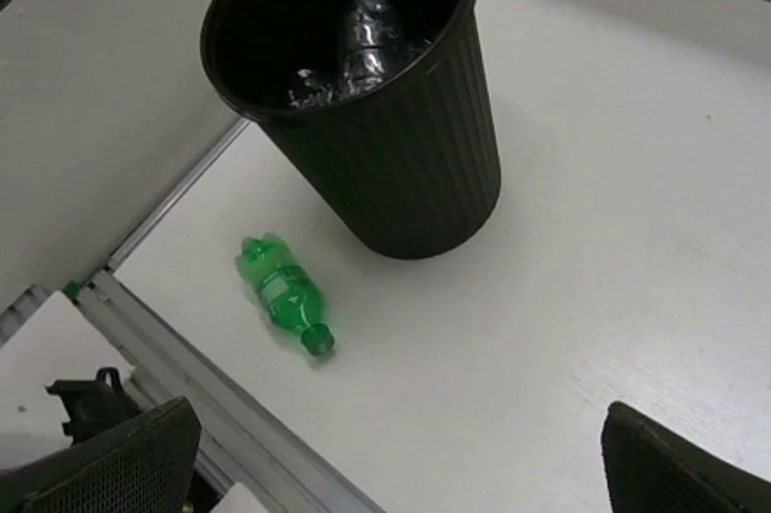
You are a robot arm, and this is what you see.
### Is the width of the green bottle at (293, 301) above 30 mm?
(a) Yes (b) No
(a) Yes

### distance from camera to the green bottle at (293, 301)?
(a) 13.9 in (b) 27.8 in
(b) 27.8 in

